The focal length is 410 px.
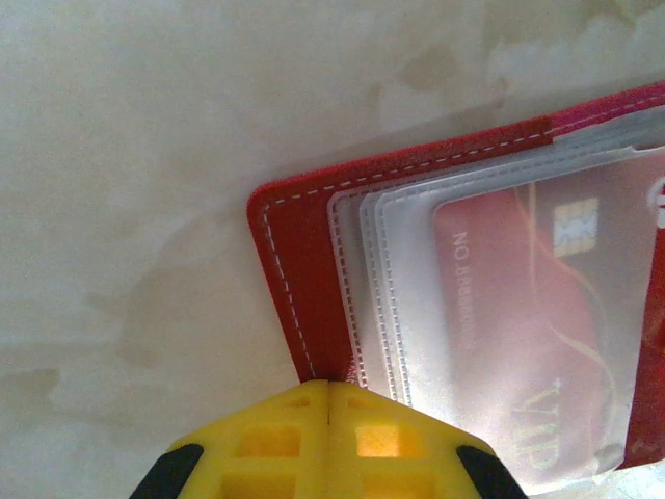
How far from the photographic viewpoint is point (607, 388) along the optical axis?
102mm

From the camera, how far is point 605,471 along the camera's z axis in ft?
0.370

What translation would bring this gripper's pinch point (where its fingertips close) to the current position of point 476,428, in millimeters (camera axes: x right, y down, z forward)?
(37, 9, 7)

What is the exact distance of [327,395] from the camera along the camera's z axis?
3.22 inches

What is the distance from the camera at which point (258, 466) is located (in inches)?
2.30

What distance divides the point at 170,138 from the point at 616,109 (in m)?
0.084

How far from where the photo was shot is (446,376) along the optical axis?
0.093 meters

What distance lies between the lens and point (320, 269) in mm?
80

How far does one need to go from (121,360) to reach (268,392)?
0.105 feet

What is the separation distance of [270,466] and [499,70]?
7.8 centimetres

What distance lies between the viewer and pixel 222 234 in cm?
7.6

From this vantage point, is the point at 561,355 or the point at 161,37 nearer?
the point at 161,37

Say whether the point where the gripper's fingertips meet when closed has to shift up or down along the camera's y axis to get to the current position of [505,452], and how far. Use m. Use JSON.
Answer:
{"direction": "down", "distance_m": 0.017}

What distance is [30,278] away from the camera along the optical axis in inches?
2.82

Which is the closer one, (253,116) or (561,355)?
(253,116)

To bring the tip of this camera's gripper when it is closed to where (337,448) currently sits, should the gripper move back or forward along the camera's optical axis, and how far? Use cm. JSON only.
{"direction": "back", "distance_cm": 3.1}

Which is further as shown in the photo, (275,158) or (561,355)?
(561,355)

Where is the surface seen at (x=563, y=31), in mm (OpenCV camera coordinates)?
(44, -41, 75)

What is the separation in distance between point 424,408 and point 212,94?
0.081 metres

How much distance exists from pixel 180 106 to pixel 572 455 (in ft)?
0.416

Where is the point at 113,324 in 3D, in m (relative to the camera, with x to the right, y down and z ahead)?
(-0.041, 0.014, 0.078)

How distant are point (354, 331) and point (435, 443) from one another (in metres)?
0.029

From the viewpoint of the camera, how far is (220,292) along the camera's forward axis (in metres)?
0.081

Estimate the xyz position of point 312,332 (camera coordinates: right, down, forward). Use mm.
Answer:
(-3, 17, 86)

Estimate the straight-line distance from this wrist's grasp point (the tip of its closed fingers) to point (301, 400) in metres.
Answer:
0.015
